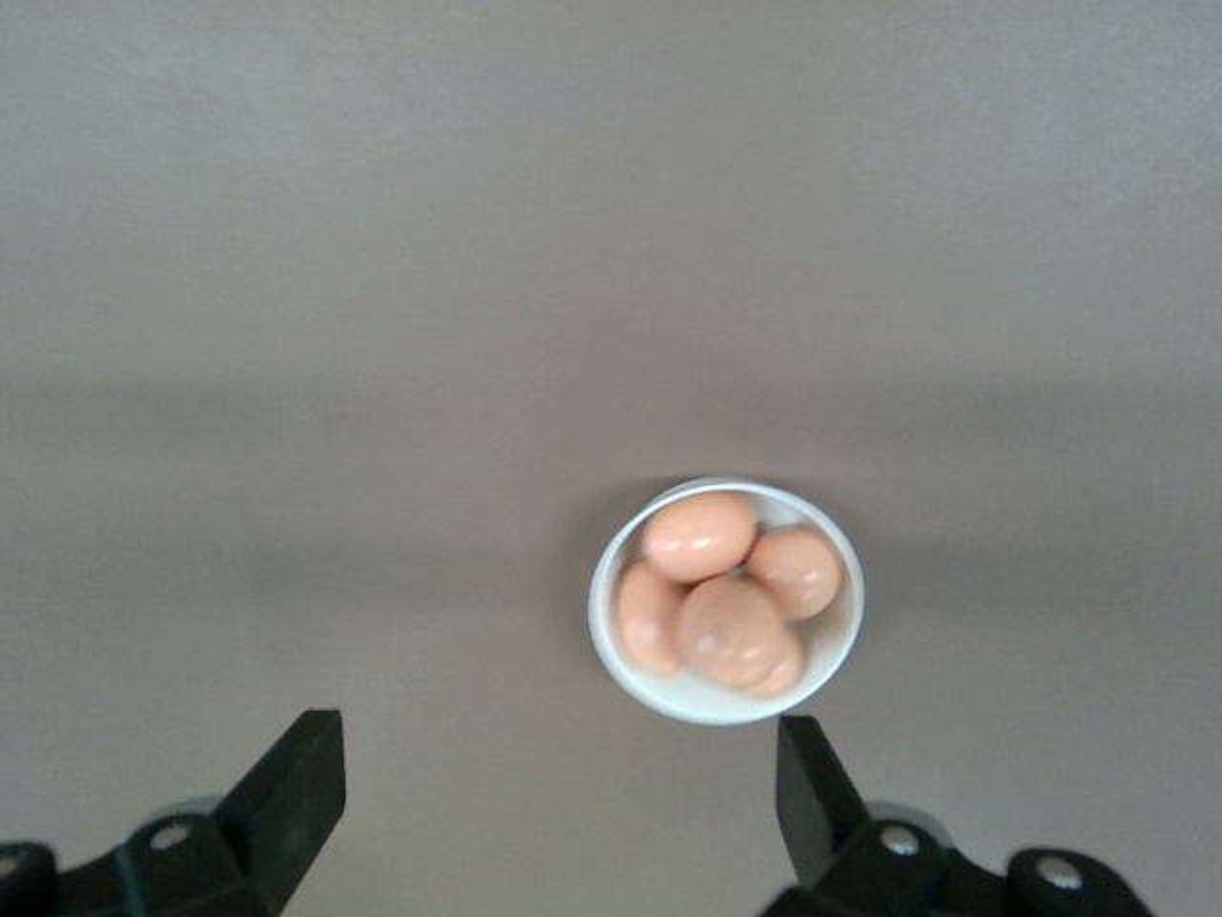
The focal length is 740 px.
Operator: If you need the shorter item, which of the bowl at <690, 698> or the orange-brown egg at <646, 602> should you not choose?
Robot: the bowl
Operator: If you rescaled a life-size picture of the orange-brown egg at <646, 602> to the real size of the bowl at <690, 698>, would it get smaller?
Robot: no
